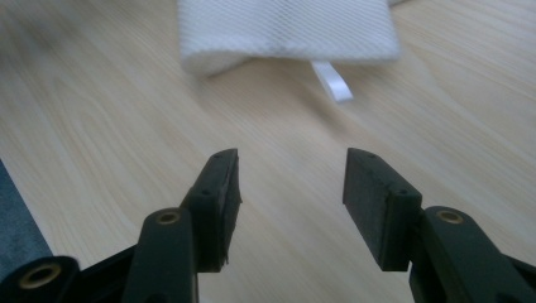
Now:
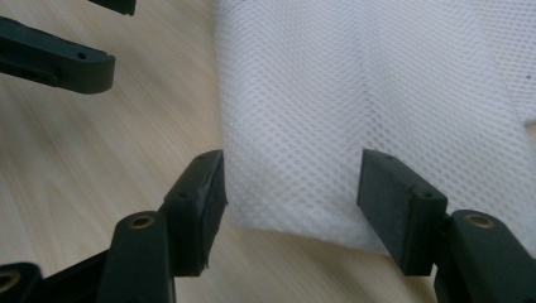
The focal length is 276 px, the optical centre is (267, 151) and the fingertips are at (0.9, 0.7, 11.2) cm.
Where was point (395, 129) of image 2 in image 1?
[297, 7]
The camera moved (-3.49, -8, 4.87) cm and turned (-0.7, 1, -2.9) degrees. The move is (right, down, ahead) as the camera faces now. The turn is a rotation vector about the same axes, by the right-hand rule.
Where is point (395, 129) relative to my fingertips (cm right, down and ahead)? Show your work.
Match in image 1: (297, 7)
Lens distortion: small
With the camera's turn undone = (297, 7) rotated by (0.7, -1, 2.9) degrees = (300, 5)
Shift in y = 5 - 129 = -124 px
Pixels from centre = 5 - 151 = -146 px
Depth = (focal length · move down - pixels from centre · move ahead) / shift = (276 · (-8) - (-146) · 4.87) / (-124) = (-2208 - (-711.02)) / (-124) = -1496.98 / (-124) = 12.1 cm
Right of the camera = (x - centre x) · depth / focal length = (395 - 267) · 12.1 / 276 = 5.6 cm
Down from the camera = (y - centre y) · depth / focal length = (129 - 151) · 12.1 / 276 = -1.0 cm
Offset = (right, down, depth) - fingertips = (5.6, -1.0, 12.1) - (0.9, 0.7, 11.2) = (4.7, -1.7, 0.9) cm
Would closing now pinch that exact spot? maybe
